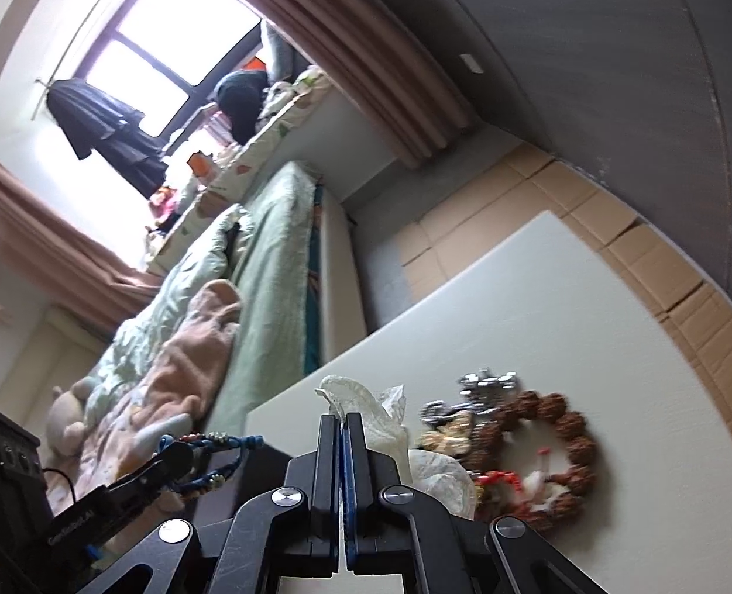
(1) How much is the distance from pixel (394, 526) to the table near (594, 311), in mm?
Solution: approximately 219 mm
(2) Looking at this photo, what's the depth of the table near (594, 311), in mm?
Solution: approximately 218 mm
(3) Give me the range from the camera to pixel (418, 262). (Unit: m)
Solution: approximately 1.22 m
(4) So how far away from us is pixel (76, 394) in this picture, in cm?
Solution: approximately 123 cm
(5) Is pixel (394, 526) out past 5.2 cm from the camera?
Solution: yep
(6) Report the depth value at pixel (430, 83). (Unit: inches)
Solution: approximately 54 in
